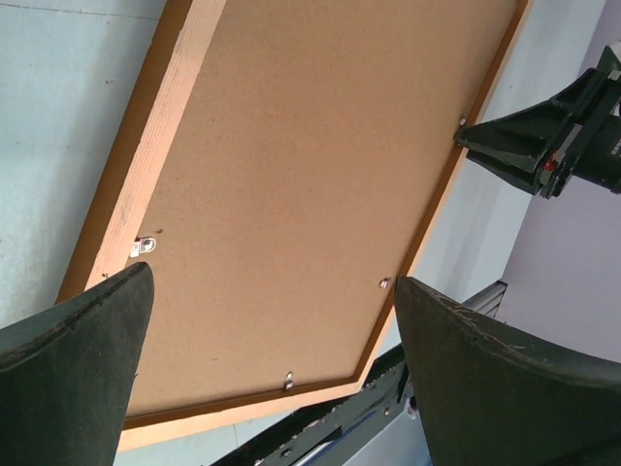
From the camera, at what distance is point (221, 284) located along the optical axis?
247 millimetres

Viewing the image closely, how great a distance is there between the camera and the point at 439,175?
423 millimetres

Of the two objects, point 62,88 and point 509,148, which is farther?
point 509,148

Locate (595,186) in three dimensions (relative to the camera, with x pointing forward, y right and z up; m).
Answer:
(0.765, 0.495, 0.080)

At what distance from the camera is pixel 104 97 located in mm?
168

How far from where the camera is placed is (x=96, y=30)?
0.515ft

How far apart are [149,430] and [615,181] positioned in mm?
405

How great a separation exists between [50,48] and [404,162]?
276 mm

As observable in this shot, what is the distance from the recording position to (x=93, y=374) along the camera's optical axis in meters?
0.099

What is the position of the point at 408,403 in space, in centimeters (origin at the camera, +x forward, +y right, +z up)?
(65.1, 14.8, -26.2)

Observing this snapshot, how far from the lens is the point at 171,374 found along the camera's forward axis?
0.782ft

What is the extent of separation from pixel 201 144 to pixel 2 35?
0.290 ft

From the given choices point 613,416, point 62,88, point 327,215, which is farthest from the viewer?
point 327,215

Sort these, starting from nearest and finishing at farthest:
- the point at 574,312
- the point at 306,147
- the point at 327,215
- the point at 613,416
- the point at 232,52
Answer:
the point at 613,416, the point at 232,52, the point at 306,147, the point at 327,215, the point at 574,312

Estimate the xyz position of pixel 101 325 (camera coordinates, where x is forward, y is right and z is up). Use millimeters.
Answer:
(103, -54, -24)

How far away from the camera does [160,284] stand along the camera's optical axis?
0.695ft

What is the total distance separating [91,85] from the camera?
0.163 meters

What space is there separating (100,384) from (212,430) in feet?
0.774

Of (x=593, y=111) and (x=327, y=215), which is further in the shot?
(x=593, y=111)

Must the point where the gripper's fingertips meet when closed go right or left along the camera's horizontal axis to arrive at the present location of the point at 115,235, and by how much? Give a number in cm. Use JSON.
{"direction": "left", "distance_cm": 7.2}

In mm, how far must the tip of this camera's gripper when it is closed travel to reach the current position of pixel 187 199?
84

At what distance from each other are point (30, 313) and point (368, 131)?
237 mm

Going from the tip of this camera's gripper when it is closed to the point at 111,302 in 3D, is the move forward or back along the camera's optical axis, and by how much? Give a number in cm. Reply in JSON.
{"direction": "back", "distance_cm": 3.9}

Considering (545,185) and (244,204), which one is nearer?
(244,204)

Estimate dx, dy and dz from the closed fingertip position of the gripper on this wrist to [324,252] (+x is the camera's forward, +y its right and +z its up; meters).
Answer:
(0.169, 0.024, 0.003)

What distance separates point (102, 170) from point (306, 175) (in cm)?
12.8

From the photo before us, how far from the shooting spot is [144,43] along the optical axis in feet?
0.567
